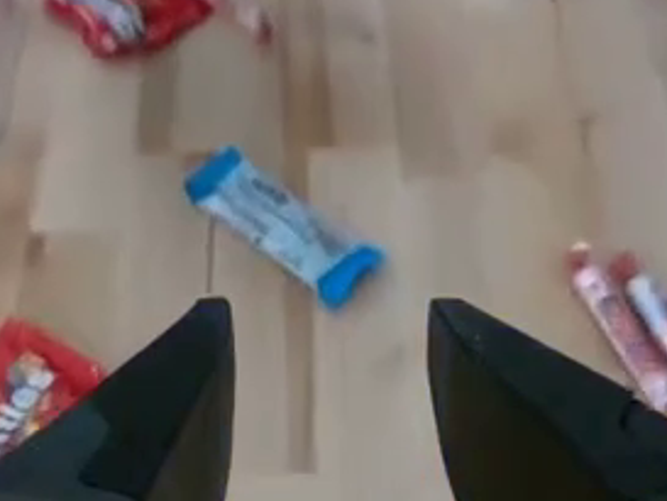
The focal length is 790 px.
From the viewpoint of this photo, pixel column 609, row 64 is 41.0 cm away.
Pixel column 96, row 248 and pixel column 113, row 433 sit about 30.0 cm from each other.
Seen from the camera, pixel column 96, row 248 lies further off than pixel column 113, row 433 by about 28.6 cm.
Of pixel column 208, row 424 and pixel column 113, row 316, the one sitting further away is pixel column 113, row 316.
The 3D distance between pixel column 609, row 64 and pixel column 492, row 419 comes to 36.4 cm.
